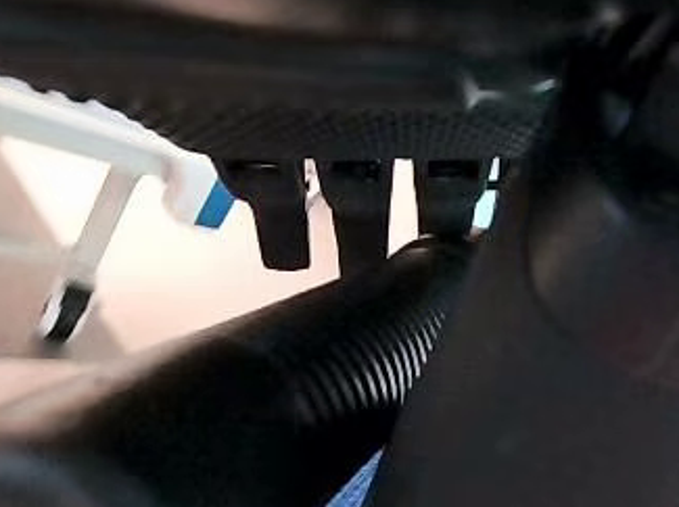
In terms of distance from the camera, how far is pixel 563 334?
0.057 metres

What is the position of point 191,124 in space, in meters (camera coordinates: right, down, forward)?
(-0.017, -0.015, 0.080)

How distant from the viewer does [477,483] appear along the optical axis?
0.203ft

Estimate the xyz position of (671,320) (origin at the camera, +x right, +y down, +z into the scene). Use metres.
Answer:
(0.029, 0.006, 0.053)

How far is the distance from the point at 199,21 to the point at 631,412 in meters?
0.052

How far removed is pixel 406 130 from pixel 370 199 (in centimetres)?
5.4

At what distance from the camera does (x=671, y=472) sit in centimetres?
5.7

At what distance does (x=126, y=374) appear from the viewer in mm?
68

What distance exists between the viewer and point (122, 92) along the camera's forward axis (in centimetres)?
6.8

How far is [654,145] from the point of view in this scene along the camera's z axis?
0.055 m

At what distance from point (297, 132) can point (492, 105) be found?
2.4 centimetres

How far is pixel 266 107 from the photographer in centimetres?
7.3

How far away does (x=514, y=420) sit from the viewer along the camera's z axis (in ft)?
0.195

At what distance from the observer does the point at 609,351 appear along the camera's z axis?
0.056m

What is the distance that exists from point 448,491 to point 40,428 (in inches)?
1.58

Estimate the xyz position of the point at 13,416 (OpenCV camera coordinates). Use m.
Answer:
(-0.031, 0.016, 0.062)

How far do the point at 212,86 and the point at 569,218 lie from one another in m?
0.036
